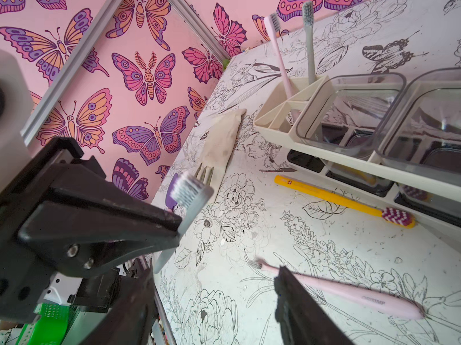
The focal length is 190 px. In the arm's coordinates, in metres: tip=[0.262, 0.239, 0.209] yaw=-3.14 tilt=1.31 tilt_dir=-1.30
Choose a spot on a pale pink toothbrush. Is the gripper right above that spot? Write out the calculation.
Pale pink toothbrush: at (347, 293)
Going straight down, the gripper lands at: (350, 322)
Error right in the picture ≈ 0.008 m
Error up in the picture ≈ 0.022 m
Picture right, in the arm's axes = (cos(yaw), sin(yaw)) = (cos(-3.14), sin(-3.14)) = (-1.000, -0.002)
Picture up, in the arm's axes = (-sin(yaw), cos(yaw)) = (0.002, -1.000)
Move = error right × picture right + error up × picture up = 0.008 × (-1.000, -0.002) + 0.022 × (0.002, -1.000) = (-0.008, -0.022) m
Target = tip + move = (0.262, 0.239) + (-0.008, -0.022) = (0.254, 0.217) m
Length of the move = √((-0.008)² + (-0.022)²) = 0.023 m
Lined up (within 0.02 m)? 0.023 ≥ 0.02, so no
